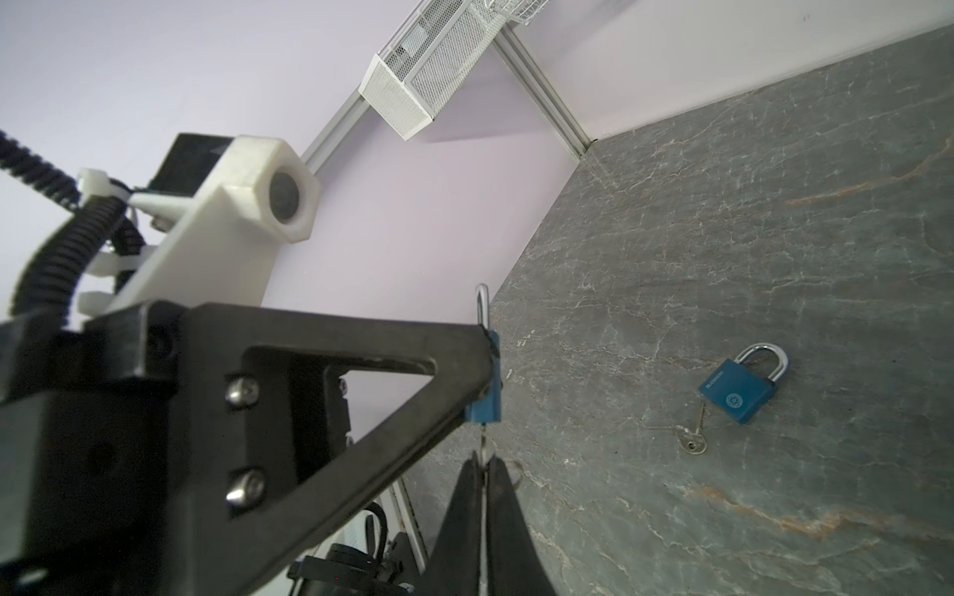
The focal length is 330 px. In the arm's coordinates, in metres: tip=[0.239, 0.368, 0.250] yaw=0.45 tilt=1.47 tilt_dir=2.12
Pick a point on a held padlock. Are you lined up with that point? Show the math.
Held padlock: pixel (487, 408)
Where the gripper would land if lowered straight down: (478, 478)
Gap right in the picture: about 0.013 m
Gap up in the picture: about 0.010 m
Picture right, in the arm's axes = (cos(yaw), sin(yaw)) = (cos(0.45), sin(0.45)) = (0.900, 0.435)
Picture up, in the arm's axes = (-sin(yaw), cos(yaw)) = (-0.435, 0.900)
Move = gap right * picture right + gap up * picture up = 0.013 * (0.900, 0.435) + 0.010 * (-0.435, 0.900) = (0.007, 0.015) m
Goal = tip + move = (0.239, 0.368) + (0.007, 0.015) = (0.246, 0.383) m
Distance to move = sqrt(0.007^2 + 0.015^2) = 0.017 m
Lined up (within 0.02 m)? 0.017 < 0.02, so yes
